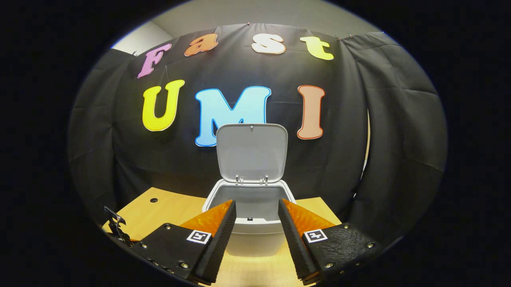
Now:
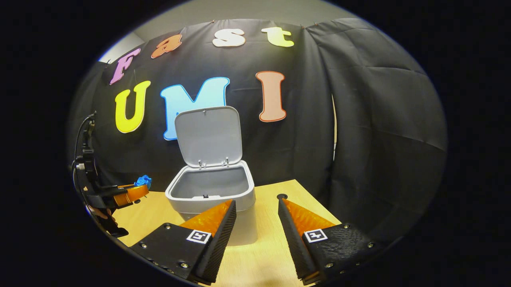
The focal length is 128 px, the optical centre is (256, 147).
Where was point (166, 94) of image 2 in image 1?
[201, 97]
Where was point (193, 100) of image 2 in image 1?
[231, 108]
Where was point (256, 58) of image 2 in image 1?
[297, 69]
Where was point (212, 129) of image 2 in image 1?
[257, 146]
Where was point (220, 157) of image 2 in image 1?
[260, 174]
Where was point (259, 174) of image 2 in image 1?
hidden
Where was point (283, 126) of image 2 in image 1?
[318, 144]
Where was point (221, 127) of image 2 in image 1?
[266, 145]
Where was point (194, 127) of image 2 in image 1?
[237, 141]
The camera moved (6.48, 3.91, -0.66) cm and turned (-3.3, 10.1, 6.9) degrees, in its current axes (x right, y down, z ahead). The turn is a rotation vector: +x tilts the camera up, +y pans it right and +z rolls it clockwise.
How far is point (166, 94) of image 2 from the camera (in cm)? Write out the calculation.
In image 1: (201, 97)
Lens distortion: too large to triangulate
Depth ≈ 45.5 cm
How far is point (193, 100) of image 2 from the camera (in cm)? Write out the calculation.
In image 1: (231, 108)
Lens distortion: too large to triangulate
Depth ≈ 49.9 cm
